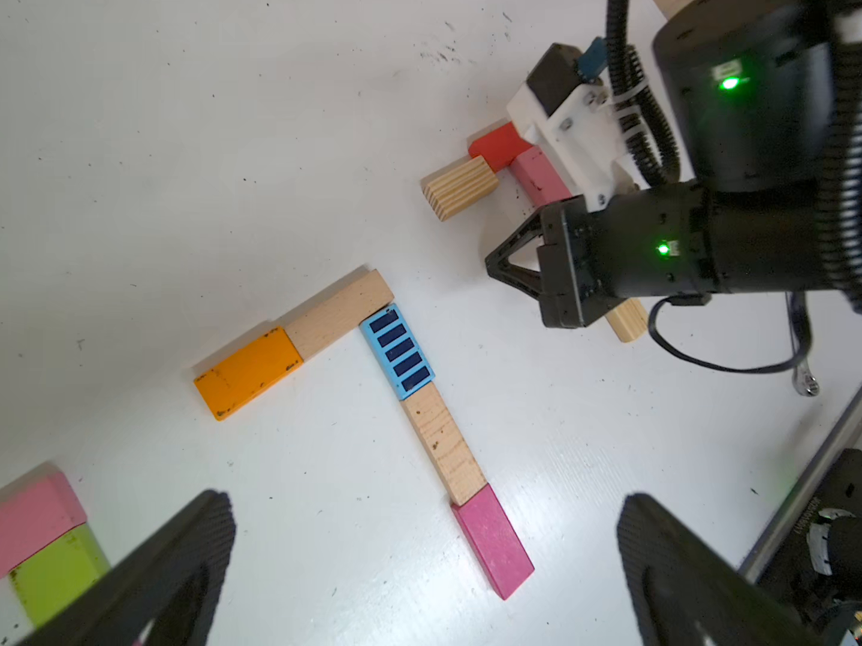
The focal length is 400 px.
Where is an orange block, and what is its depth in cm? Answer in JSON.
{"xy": [256, 367], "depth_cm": 24.9}
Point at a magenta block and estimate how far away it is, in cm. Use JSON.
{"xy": [508, 564], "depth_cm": 26.0}
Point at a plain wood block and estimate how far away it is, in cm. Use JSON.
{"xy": [427, 412], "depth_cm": 27.2}
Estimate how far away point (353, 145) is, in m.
0.327
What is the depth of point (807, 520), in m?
0.346
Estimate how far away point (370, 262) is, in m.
0.304
